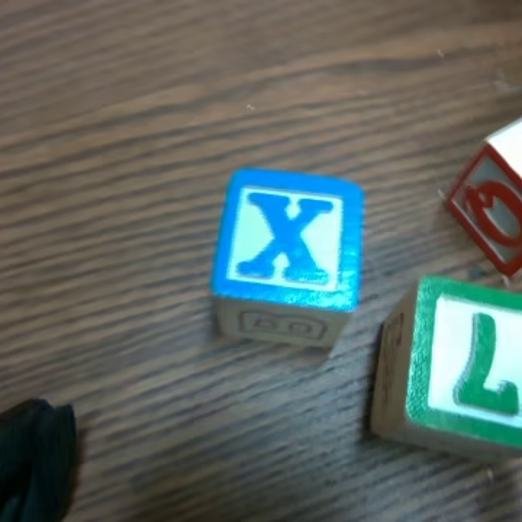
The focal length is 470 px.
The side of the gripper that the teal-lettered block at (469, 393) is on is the right.
